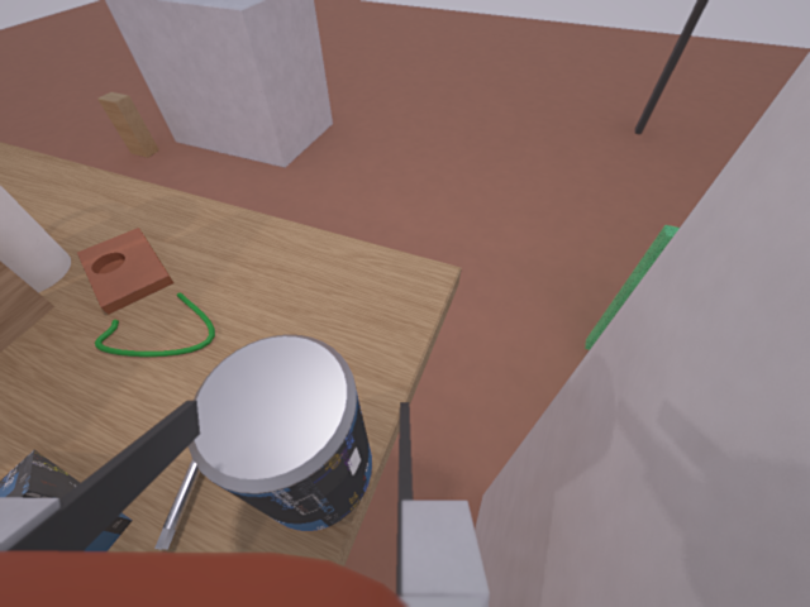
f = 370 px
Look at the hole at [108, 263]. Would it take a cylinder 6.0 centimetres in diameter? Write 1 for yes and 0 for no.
0
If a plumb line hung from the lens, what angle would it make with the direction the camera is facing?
~39 degrees
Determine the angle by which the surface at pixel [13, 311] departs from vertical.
~0 degrees
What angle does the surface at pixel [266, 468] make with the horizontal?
~0 degrees
